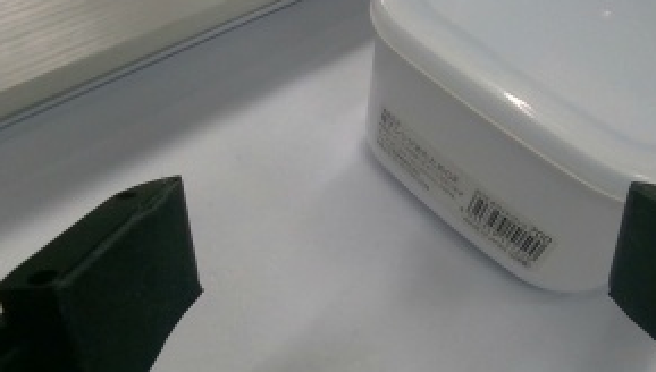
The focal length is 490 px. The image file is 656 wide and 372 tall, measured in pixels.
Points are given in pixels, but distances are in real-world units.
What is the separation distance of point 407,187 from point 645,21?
0.314 ft

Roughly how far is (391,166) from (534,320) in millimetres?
72

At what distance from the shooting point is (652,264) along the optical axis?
0.270 feet

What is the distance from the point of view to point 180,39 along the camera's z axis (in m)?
0.216

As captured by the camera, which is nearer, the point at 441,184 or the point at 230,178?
the point at 441,184

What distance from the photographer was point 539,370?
5.52 inches

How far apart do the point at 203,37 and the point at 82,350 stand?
0.179 metres

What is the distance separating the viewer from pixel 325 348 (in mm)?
142

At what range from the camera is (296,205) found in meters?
0.175

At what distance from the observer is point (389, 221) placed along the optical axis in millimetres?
173

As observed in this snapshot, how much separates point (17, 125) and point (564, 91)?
187mm

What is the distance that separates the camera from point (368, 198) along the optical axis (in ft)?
0.588

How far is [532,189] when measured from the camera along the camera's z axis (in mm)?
131

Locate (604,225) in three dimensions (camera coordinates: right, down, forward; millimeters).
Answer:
(73, 10, 123)

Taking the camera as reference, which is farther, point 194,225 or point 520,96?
point 194,225

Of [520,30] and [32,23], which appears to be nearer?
[520,30]

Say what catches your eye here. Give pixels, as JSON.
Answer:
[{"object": "container", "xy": [593, 89]}]

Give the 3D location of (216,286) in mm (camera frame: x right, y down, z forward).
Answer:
(-34, 31, 153)
